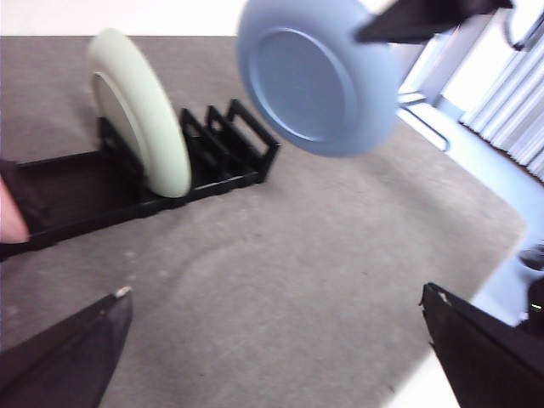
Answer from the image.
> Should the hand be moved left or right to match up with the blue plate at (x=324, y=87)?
Right.
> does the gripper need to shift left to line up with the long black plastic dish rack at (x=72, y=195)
Yep.
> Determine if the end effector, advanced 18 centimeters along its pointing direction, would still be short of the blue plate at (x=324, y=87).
Yep.
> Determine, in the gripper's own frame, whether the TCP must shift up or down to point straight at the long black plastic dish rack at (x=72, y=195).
Down.
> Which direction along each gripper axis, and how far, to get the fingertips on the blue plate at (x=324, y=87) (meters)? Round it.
Right: 0.04 meters / up: 0.05 meters / forward: 0.30 meters.
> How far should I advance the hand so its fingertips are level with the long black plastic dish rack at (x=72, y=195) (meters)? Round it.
0.34 meters.
